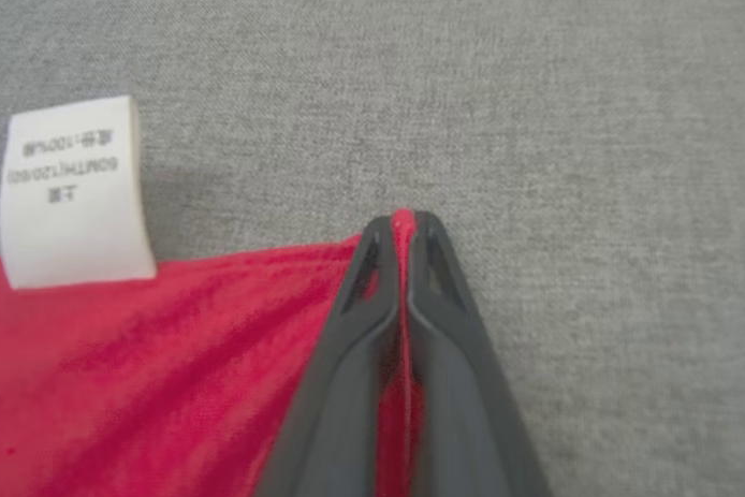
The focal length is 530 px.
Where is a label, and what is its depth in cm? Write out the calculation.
Position in the image: (74, 236)
Edges: (59, 107), (80, 283)
Span in pixels = sqrt((80 - 59)**2 + (283 - 107)**2) = 177 px
True span ~ 3.1 cm
Depth = focal length * true span / span in pixels = 530 * 3.1 / 177 = 9.3 cm
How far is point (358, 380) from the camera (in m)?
0.067
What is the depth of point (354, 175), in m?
0.100
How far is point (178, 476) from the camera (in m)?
0.078
